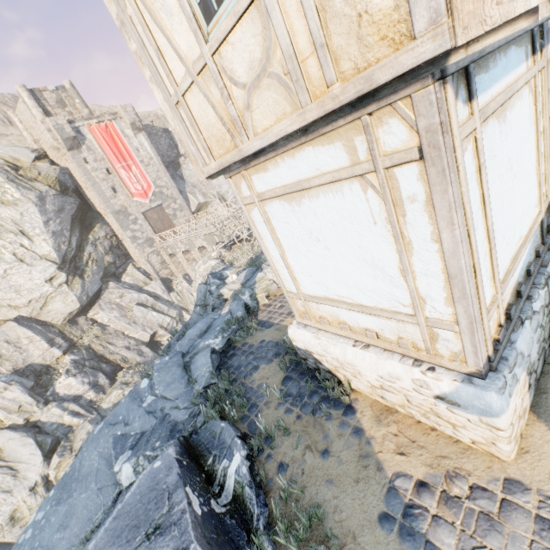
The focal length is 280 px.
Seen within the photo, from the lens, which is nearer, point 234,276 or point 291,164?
point 291,164

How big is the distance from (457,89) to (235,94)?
203cm

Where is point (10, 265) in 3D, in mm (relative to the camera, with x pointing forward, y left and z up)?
(23250, 22342, 763)

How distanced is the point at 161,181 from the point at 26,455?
92.0 feet

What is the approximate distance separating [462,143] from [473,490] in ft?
11.6

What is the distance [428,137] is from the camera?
2.01 meters

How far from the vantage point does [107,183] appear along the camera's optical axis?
29078mm

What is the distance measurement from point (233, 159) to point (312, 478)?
4.38 m

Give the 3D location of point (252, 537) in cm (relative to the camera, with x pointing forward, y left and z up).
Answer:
(335, 28, -320)

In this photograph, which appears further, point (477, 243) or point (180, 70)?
point (180, 70)

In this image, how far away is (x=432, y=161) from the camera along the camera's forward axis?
2.08m

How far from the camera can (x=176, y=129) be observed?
4.09m

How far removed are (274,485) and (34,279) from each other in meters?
29.1

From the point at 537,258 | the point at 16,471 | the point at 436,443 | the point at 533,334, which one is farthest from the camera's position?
the point at 16,471

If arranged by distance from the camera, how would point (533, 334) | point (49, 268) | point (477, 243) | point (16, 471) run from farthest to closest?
point (49, 268) > point (16, 471) > point (533, 334) > point (477, 243)

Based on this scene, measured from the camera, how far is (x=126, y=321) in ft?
89.8

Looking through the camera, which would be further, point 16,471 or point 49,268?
point 49,268

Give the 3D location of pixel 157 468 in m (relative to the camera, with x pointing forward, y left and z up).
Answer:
(3.62, 1.54, -2.55)

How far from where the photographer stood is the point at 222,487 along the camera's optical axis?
4.05 meters

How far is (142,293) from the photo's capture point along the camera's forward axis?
29.1 metres

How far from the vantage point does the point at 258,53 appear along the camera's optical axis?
242 cm

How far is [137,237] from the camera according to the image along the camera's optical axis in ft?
102

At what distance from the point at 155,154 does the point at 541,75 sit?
121 feet
